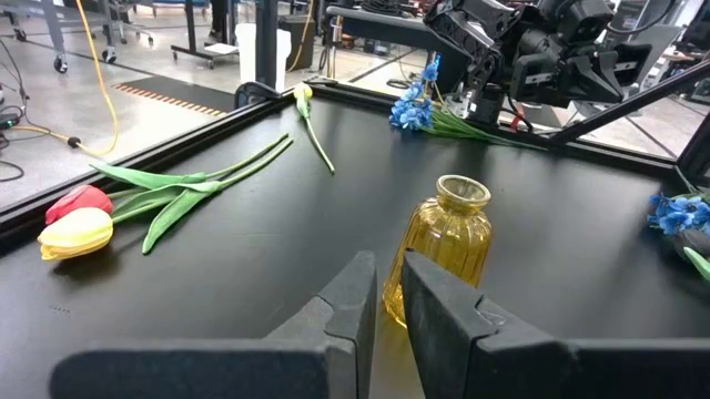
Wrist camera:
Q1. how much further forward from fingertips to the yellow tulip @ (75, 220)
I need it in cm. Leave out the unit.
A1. 15.7

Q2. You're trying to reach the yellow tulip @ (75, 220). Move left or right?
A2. left

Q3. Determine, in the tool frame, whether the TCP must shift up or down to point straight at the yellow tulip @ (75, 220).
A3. down

